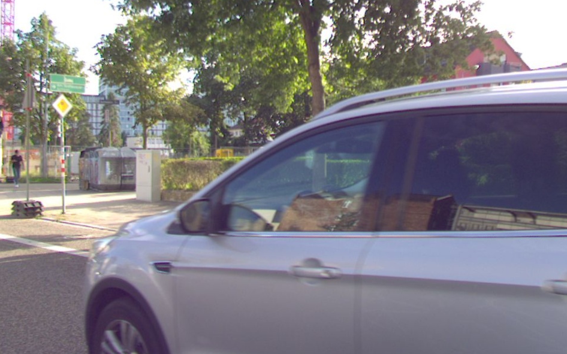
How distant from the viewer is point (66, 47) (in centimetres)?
3649

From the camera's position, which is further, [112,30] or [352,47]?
[112,30]

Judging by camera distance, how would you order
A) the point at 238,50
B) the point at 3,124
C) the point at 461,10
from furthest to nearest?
the point at 3,124 → the point at 238,50 → the point at 461,10

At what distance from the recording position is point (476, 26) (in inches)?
425

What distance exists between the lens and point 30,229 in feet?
37.8

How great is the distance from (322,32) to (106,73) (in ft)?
49.0

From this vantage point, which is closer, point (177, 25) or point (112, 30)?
point (177, 25)

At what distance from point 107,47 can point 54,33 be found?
1152 centimetres

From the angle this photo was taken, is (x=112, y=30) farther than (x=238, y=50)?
Yes

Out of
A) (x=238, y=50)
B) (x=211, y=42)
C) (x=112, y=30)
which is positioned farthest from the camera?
(x=112, y=30)

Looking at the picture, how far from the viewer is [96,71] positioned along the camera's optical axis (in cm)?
2721

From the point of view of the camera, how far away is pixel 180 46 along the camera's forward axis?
1209cm

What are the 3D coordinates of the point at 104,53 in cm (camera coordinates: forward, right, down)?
(2669, -793, -540)

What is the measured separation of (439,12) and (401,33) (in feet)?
4.28

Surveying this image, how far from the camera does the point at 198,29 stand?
1200 centimetres

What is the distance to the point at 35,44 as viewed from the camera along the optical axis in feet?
116

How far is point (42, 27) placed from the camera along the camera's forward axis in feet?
115

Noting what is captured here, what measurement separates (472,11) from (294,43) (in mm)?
4813

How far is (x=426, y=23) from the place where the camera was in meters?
12.8

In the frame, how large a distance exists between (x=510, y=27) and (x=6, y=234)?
10.4 metres

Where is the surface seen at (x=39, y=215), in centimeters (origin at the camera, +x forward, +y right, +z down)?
(1394, -555, 82)

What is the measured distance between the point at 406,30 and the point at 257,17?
3.93 metres

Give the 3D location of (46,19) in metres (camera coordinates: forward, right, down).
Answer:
(35.62, -14.06, -9.13)
